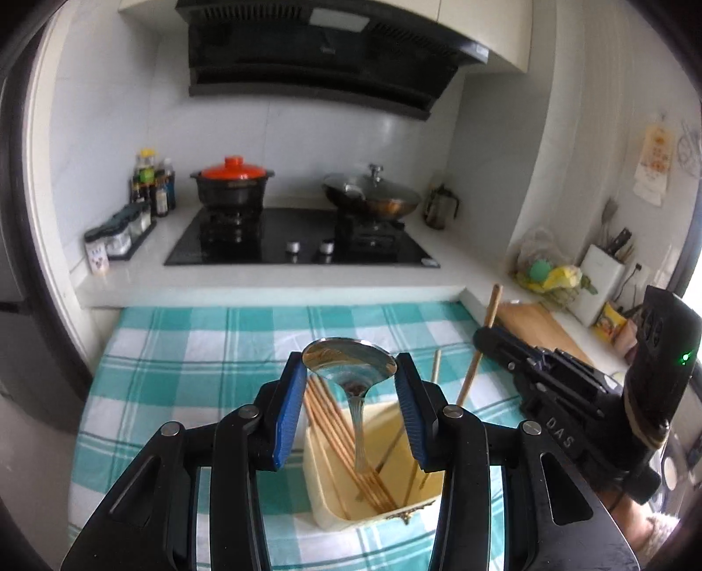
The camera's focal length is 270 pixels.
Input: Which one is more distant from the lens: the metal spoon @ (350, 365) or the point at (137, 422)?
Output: The point at (137, 422)
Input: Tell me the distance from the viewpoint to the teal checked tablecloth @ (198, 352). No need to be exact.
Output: 44 cm
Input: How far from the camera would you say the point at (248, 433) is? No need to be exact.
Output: 7 cm
